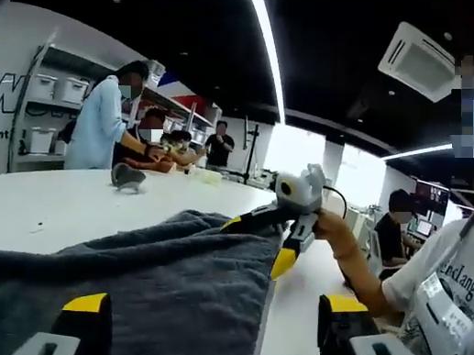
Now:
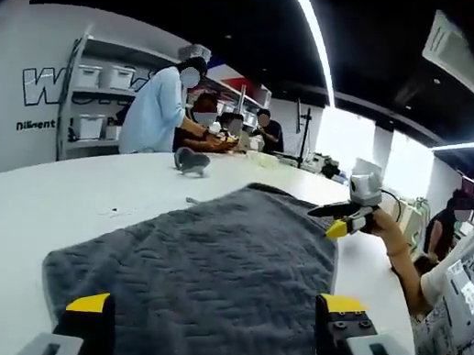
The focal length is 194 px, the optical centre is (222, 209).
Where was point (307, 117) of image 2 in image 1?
[254, 134]
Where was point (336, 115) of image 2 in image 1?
[286, 131]
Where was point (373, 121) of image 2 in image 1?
[323, 136]
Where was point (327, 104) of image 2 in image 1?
[278, 121]
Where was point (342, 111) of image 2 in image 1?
[292, 128]
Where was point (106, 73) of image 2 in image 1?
[61, 85]
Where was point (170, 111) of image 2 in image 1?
[110, 125]
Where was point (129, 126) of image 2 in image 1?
[74, 140]
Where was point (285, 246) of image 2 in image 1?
[212, 263]
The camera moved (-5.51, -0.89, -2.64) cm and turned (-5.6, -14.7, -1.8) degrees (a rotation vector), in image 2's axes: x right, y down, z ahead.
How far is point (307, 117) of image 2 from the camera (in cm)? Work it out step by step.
Match in image 1: (254, 134)
Lens distortion: too large to triangulate
Estimated depth ≈ 196.0 cm
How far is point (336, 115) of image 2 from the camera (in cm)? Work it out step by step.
Match in image 1: (286, 131)
Lens distortion: too large to triangulate
Estimated depth ≈ 451.7 cm
